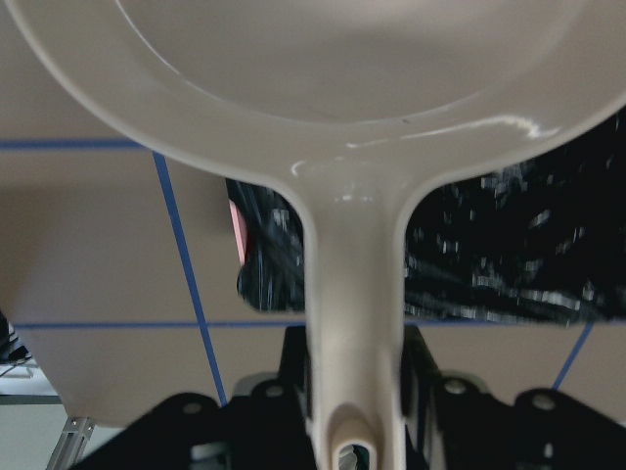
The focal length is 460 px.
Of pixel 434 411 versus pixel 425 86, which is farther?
pixel 425 86

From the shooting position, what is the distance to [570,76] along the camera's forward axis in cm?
15.6

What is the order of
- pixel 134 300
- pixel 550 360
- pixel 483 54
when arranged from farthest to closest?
pixel 550 360 → pixel 134 300 → pixel 483 54

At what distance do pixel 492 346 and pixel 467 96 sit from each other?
0.510m

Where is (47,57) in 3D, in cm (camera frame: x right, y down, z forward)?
(-7.8, -5.0, 12.9)

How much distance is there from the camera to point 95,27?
0.158 meters

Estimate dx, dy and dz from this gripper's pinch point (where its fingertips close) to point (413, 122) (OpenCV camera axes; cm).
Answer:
(2.6, -8.4, 2.7)

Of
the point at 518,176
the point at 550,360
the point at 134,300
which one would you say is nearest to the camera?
the point at 518,176

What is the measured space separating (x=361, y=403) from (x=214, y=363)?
573 millimetres

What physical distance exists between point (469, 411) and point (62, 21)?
6.32 inches

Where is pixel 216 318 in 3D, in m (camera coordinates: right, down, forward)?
(-0.138, 0.113, 0.605)

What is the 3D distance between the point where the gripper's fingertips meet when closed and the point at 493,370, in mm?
576

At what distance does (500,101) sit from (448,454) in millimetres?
136

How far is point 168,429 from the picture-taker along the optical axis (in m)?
0.094

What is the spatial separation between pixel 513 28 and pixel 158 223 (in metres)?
0.403

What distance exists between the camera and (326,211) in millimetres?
143

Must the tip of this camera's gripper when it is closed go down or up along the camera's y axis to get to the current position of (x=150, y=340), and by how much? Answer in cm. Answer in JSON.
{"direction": "down", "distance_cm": 11.0}

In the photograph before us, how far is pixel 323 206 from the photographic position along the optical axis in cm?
14.4

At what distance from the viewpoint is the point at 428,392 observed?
0.114 meters

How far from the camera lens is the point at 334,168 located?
0.153 meters

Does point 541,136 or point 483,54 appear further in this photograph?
point 483,54

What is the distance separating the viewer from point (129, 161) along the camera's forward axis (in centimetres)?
43.3

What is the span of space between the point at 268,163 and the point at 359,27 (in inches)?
2.98

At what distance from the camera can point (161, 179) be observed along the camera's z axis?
44.8 centimetres

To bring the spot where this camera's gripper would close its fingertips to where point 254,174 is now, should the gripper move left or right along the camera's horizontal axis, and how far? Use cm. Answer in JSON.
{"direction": "left", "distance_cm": 3.2}

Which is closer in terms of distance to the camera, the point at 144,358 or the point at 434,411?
the point at 434,411

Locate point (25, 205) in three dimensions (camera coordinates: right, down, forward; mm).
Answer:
(-303, -29, 468)
